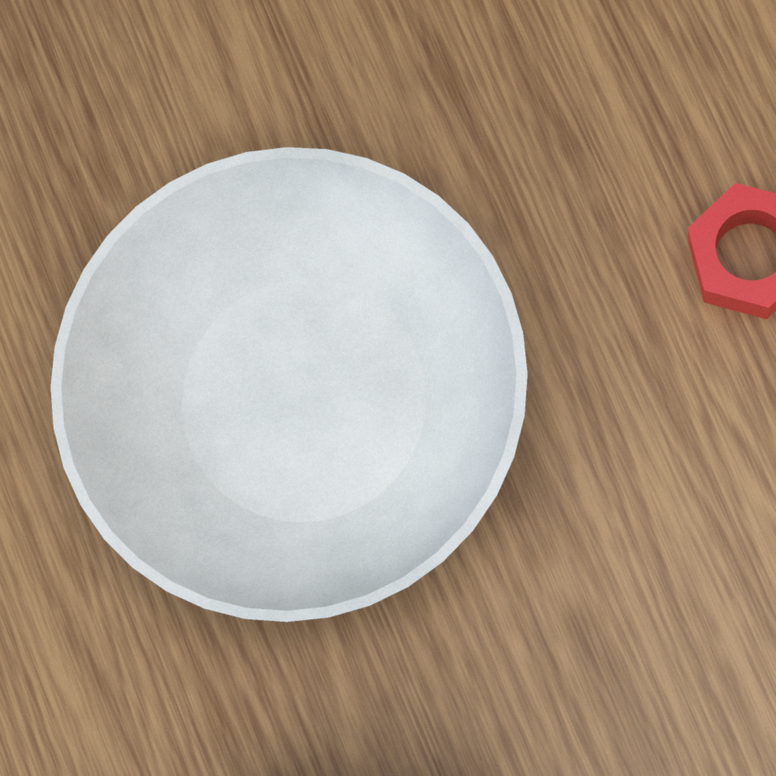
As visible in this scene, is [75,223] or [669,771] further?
[75,223]

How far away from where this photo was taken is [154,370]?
0.734m

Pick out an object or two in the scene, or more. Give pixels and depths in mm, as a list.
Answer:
- nut (708,263): 713 mm

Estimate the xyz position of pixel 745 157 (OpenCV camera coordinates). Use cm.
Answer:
(10.3, -6.6, 73.4)

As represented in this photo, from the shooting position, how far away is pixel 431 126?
2.449 ft

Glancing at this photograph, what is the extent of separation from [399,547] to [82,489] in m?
0.089

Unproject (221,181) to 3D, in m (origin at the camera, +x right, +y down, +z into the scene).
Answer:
(-0.047, -0.058, 0.718)

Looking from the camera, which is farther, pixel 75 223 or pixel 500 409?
pixel 75 223

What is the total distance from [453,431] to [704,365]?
0.074m

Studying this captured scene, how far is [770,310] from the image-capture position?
717 mm

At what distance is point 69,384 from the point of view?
711 mm

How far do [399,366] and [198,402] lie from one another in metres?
0.059

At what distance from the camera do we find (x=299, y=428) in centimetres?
73.1

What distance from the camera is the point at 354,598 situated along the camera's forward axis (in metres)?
0.689

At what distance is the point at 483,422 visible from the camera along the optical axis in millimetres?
709

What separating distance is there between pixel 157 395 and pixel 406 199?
9.3 cm

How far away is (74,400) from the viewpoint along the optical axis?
713 mm
